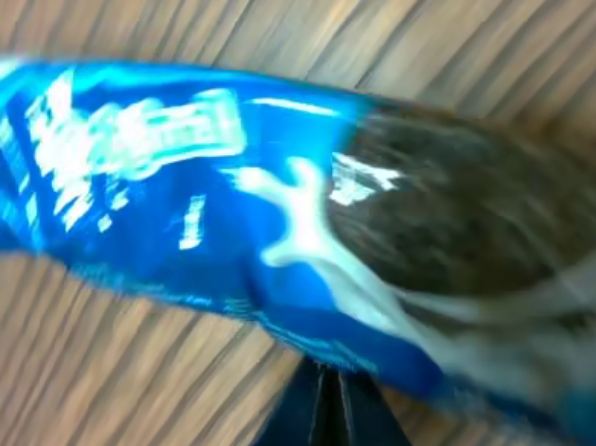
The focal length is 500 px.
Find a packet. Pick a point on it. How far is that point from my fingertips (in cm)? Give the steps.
Where the fingertips would meet: at (326, 377), depth ≈ 9.5 cm
Packet: at (470, 261), depth ≈ 7.5 cm
Forward = object depth − fingertip depth = 7.5 − 9.5 = -2.0 cm
Right of the fingertips ≈ 2.2 cm
Down from the fingertips ≈ -2.5 cm
Distance = √(forward² + right² + down²) = √((-2.0)² + 2.2² + (-2.5)²) = 3.9 cm
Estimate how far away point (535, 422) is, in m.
0.075
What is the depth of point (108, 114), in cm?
8.9
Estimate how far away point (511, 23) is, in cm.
9.6
